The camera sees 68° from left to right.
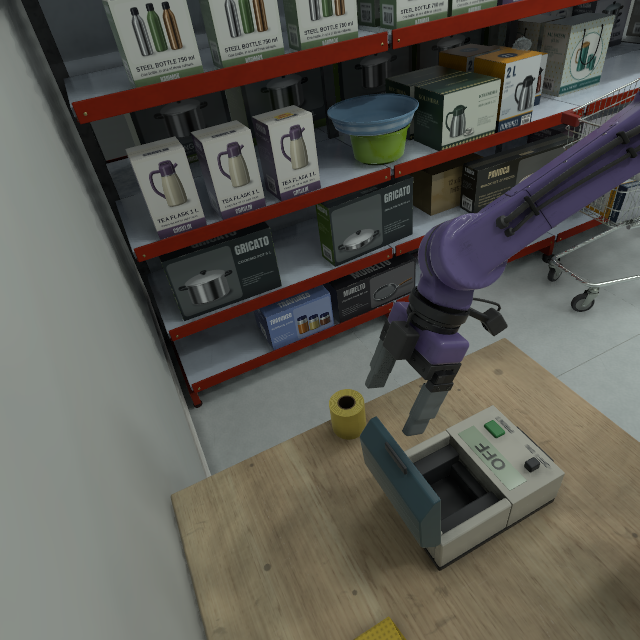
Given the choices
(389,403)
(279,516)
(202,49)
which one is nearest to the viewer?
(279,516)

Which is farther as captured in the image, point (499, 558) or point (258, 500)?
point (258, 500)

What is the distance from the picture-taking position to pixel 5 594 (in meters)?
0.203

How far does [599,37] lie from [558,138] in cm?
46.5

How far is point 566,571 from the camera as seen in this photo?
0.572m

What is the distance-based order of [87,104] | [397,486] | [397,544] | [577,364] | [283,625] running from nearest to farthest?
[397,486] < [283,625] < [397,544] < [87,104] < [577,364]

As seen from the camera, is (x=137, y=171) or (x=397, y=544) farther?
(x=137, y=171)

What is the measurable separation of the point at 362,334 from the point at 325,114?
1.080 metres

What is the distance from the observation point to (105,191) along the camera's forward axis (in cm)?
185.6

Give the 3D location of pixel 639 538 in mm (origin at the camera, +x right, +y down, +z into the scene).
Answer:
(401, 274, 591)

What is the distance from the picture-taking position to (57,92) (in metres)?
2.100

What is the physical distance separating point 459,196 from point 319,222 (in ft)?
2.464

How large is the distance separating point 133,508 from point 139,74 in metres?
1.243

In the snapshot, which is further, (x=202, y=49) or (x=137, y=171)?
(x=202, y=49)

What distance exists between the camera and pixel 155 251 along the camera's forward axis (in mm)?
1570

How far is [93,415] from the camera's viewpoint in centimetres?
47.1

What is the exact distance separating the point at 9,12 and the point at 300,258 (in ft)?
4.059

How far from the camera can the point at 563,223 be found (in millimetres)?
2592

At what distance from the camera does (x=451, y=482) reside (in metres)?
0.666

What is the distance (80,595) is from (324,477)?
462 millimetres

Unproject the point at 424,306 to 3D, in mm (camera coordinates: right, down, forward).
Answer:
(114, -15, 516)

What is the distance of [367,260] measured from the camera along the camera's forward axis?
2002mm

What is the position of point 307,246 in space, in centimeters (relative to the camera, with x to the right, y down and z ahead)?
(-5.7, -33.4, 214.3)
